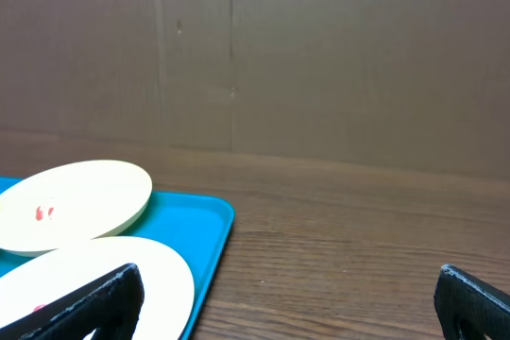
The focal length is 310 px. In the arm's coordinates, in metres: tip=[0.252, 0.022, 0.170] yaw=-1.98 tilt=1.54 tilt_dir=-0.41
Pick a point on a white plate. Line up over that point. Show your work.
White plate: pixel (78, 202)
Going straight down, the gripper lands: below the image
Offset right in the image ≈ -0.280 m
Offset up in the image ≈ 0.281 m
Image right, in the arm's axes = (cos(yaw), sin(yaw)) = (cos(-1.98), sin(-1.98)) = (-0.398, -0.917)
Image up, in the arm's axes = (-sin(yaw), cos(yaw)) = (0.917, -0.398)
Move = offset right · image right + offset up · image up = -0.280 · (-0.398, -0.917) + 0.281 · (0.917, -0.398) = (0.369, 0.145) m
Target = tip + move = (0.252, 0.022) + (0.369, 0.145) = (0.621, 0.167) m
Distance to move = √(0.369² + 0.145²) = 0.396 m
Lined up to begin with (within 0.02 m)? 0.396 ≥ 0.02, so no
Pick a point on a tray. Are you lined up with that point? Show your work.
Tray: pixel (186, 220)
Going straight down, the gripper lands: below the image
Offset right in the image ≈ -0.128 m
Offset up in the image ≈ 0.267 m
Image right, in the arm's axes = (cos(yaw), sin(yaw)) = (cos(-1.98), sin(-1.98)) = (-0.398, -0.917)
Image up, in the arm's axes = (-sin(yaw), cos(yaw)) = (0.917, -0.398)
Move = offset right · image right + offset up · image up = -0.128 · (-0.398, -0.917) + 0.267 · (0.917, -0.398) = (0.296, 0.011) m
Target = tip + move = (0.252, 0.022) + (0.296, 0.011) = (0.548, 0.033) m
Distance to move = √(0.296² + 0.011²) = 0.296 m
Lined up (within 0.02 m)? 0.296 ≥ 0.02, so no
